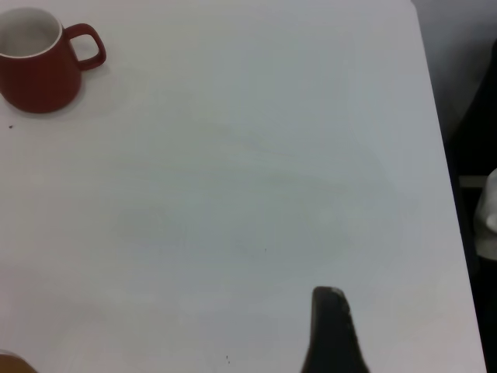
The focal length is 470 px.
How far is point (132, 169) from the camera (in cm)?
52.9
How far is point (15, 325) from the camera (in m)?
0.439
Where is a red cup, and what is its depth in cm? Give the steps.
Location: (39, 60)
Edges: (53, 15), (53, 111)
Size in pixels = 111 - 15 = 96 px
True size: about 10.4 cm
Distance from the camera = focal length * true size / size in pixels = 470 * 10.4 / 96 = 50.9 cm
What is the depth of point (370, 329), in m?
0.463
